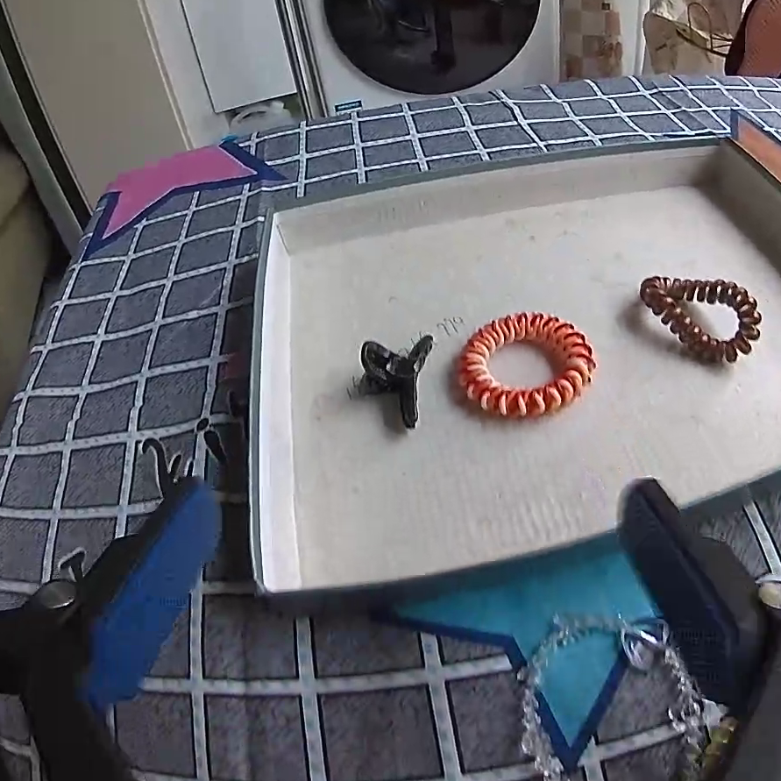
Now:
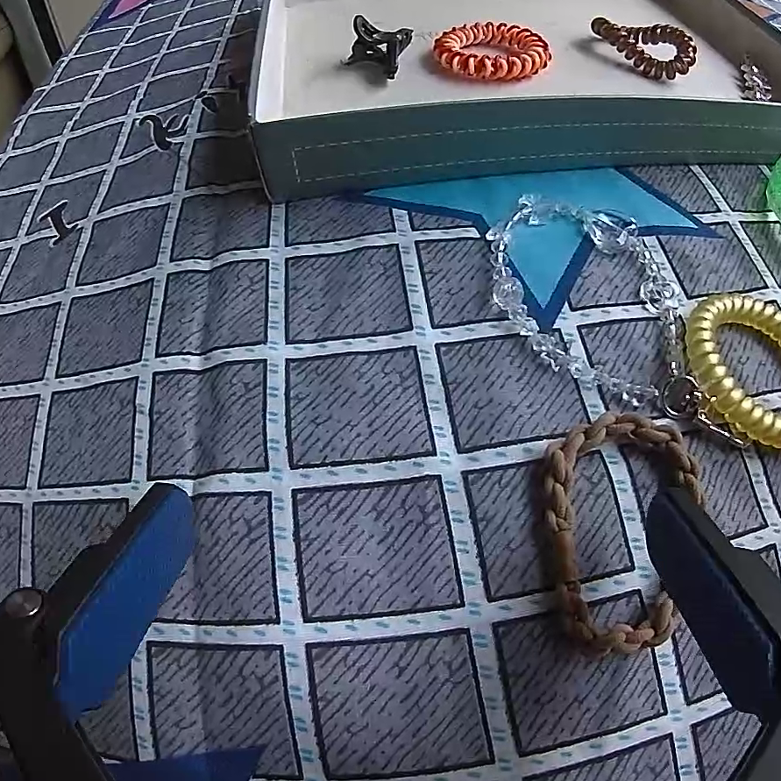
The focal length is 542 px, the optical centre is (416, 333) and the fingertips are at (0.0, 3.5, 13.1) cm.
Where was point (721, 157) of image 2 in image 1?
[780, 482]
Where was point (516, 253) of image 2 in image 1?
[548, 686]
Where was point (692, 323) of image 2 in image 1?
[714, 736]
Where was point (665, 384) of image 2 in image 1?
out of view
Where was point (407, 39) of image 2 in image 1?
[426, 353]
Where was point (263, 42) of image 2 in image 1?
[260, 369]
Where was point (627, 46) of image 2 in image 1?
[681, 324]
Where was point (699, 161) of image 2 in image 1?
[756, 495]
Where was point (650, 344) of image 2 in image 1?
[669, 765]
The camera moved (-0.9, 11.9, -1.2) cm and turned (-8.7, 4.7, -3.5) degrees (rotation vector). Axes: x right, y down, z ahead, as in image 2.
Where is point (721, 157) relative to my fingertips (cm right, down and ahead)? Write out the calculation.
Same point in image 1: (780, 482)
Lens distortion: too large to triangulate
Estimated depth ≈ 20.2 cm
Right of the camera ≈ 13.4 cm
Down from the camera ≈ -7.7 cm
From the fingertips = (right, down, depth) − fingertips = (13.4, -7.7, 20.2) − (0.0, 3.5, 13.1) = (13.4, -11.2, 7.1) cm
Between the fingers? no
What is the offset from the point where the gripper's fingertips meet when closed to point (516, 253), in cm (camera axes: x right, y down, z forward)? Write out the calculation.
Same point in image 1: (548, 686)
Lens distortion: too large to triangulate
Estimated depth ≈ 17.5 cm
Right of the camera = (x − centre x) × depth ÷ focal length = (516 − 416) × 17.5 ÷ 542 = 3.2 cm
Down from the camera = (y − centre y) × depth ÷ focal length = (253 − 333) × 17.5 ÷ 542 = -2.6 cm
From the fingertips = (right, down, depth) − fingertips = (3.2, -2.6, 17.5) − (0.0, 3.5, 13.1) = (3.2, -6.1, 4.4) cm
Between the fingers? no
